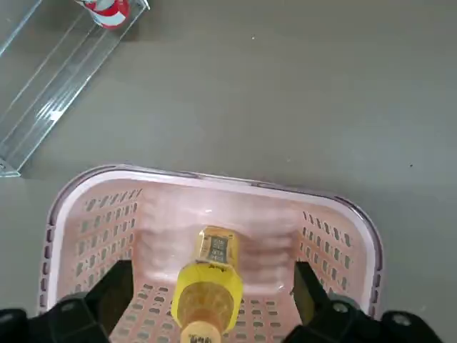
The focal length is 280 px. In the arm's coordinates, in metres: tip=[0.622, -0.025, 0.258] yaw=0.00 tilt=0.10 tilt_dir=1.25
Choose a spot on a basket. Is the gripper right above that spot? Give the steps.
Basket: pixel (118, 212)
Spot straight below the gripper: (221, 204)
Error right in the picture ≈ -0.126 m
Error up in the picture ≈ 0.000 m
Picture right, in the arm's axes = (cos(yaw), sin(yaw)) = (cos(0.00), sin(0.00)) = (1.000, 0.000)
Picture up, in the arm's axes = (-sin(yaw), cos(yaw)) = (0.000, 1.000)
Move = error right · picture right + error up · picture up = -0.126 · (1.000, 0.000) + 0.000 · (0.000, 1.000) = (-0.126, 0.000) m
Goal = tip + move = (0.622, -0.025) + (-0.126, 0.000) = (0.496, -0.025) m
Distance to move = √((-0.126)² + 0.000²) = 0.126 m
Lined up (within 0.02 m)? 0.126 ≥ 0.02, so no
